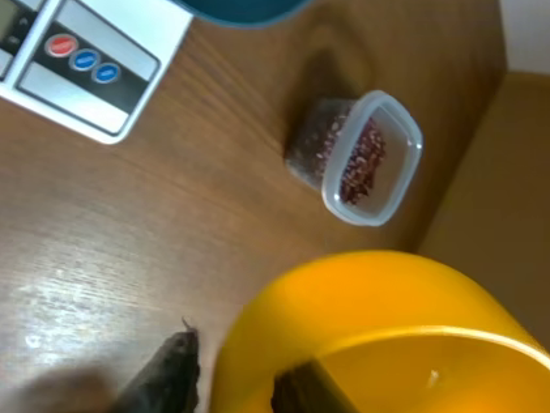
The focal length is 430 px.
(1) Give me the range from the camera to pixel (84,248). Reply in plain English.
Solution: Close to 292 millimeters.
(2) Work out how far pixel (45,66) is from the camera's viewpoint. Reply in plain English.
Solution: That's 214 millimeters.
(3) am i right that pixel (464,111) is further from camera than pixel (128,16)
(Y/N)
Solution: Y.
(4) Where along the depth axis is pixel (25,32), counting from the camera? Reply in plain English.
Solution: 200 millimeters, roughly.
(5) What's the spatial distance between pixel (128,16) and pixel (84,248)? Reply in plain English.
Solution: About 159 millimeters, straight-line.
(6) What's the distance from my viewpoint to pixel (248,196)? Reply in plain English.
Solution: Its depth is about 410 millimeters.
